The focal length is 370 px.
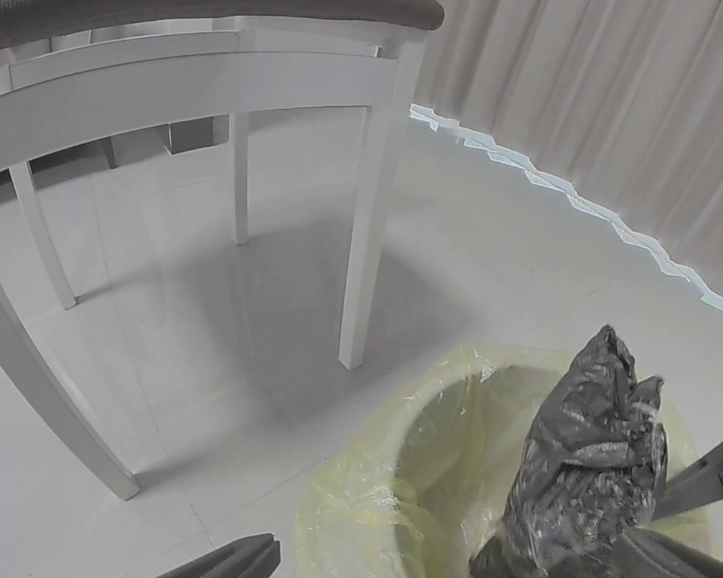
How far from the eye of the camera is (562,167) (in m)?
1.340

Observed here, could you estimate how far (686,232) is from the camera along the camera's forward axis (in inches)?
38.37

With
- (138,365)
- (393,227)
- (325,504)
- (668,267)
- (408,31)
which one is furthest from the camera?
(668,267)

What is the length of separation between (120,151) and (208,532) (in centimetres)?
116.6

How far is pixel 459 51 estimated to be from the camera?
1553 millimetres

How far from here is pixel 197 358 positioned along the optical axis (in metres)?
0.518

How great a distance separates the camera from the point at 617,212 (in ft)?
3.920

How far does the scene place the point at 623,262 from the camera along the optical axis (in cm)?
97.3

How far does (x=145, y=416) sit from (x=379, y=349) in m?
0.343

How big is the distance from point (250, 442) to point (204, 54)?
0.393 m

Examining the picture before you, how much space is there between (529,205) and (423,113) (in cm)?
95.4

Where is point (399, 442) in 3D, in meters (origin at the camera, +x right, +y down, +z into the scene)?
(0.019, 0.084, 0.194)

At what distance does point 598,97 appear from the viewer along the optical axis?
3.784 feet

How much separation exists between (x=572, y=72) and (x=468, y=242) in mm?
945

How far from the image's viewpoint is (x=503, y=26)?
135.0cm

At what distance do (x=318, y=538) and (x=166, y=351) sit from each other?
0.444 m

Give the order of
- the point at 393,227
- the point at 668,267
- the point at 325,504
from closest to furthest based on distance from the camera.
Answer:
the point at 325,504 → the point at 393,227 → the point at 668,267

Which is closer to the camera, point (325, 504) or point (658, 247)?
point (325, 504)

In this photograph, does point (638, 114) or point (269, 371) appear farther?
point (638, 114)

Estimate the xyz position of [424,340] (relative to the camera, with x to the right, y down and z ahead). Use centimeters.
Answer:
(10.2, 8.3, 59.3)

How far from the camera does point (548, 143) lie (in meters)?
1.335

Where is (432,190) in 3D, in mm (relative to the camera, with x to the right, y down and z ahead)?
(203, -296, 1088)

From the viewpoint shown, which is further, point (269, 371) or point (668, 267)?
point (668, 267)
